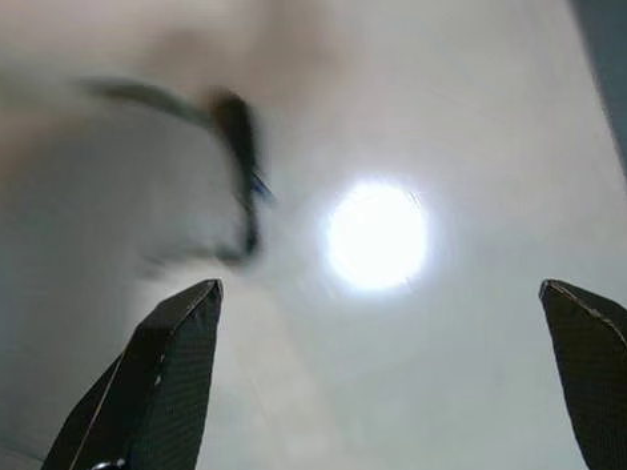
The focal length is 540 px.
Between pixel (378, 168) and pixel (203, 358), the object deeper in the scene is pixel (378, 168).
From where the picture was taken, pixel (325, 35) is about 61.5 centimeters away.
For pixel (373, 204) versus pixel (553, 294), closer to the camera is pixel (553, 294).
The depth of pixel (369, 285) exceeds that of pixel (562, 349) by 55.1 centimeters.
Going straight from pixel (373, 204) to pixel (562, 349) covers 54.0 centimeters.
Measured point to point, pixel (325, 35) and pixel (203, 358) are 57.6 centimeters apart.
